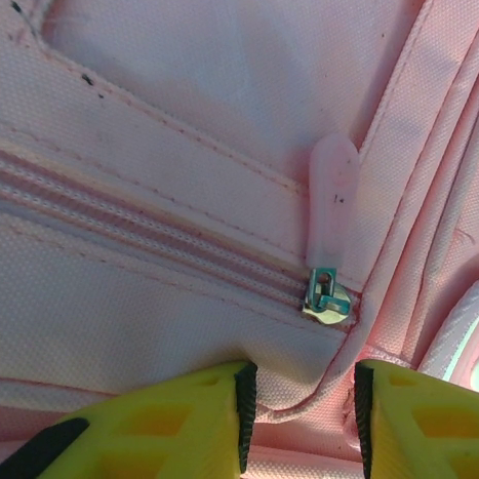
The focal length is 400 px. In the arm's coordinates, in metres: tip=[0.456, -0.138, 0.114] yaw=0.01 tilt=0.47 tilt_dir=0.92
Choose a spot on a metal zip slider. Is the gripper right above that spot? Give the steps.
Metal zip slider: at (326, 297)
Going straight down, the gripper lands at: (295, 369)
Offset right in the image ≈ 0.008 m
Offset up in the image ≈ 0.017 m
Image right, in the arm's axes = (cos(yaw), sin(yaw)) = (cos(0.01), sin(0.01)) = (1.000, 0.010)
Image up, in the arm's axes = (-sin(yaw), cos(yaw)) = (-0.010, 1.000)
Move = offset right × image right + offset up × image up = 0.008 × (1.000, 0.010) + 0.017 × (-0.010, 1.000) = (0.008, 0.017) m
Goal = tip + move = (0.456, -0.138) + (0.008, 0.017) = (0.464, -0.121) m
Length of the move = √(0.008² + 0.017²) = 0.019 m
Lined up (within 0.02 m)? 0.019 < 0.02, so yes
